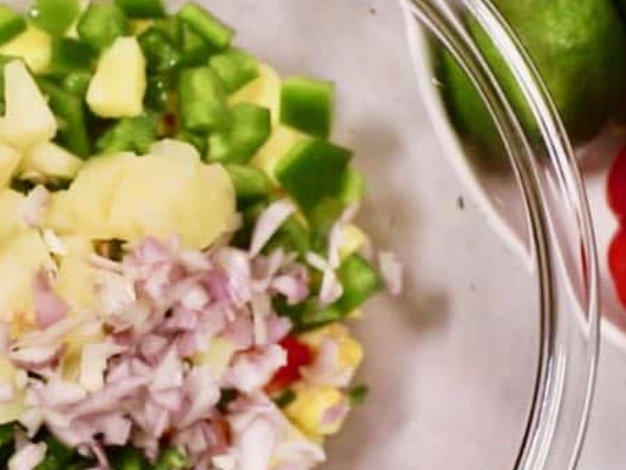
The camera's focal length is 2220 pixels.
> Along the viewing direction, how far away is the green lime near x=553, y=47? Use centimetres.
About 56.6 cm
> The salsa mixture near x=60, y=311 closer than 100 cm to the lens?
Yes
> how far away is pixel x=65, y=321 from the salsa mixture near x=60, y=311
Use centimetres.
About 0.3 cm
